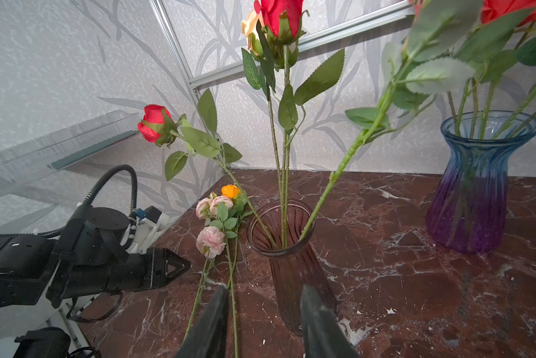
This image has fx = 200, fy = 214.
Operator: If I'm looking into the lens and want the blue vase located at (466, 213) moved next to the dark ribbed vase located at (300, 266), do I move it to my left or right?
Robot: Right.
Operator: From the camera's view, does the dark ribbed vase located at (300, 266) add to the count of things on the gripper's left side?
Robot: No.
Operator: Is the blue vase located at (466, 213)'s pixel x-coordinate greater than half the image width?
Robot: Yes.
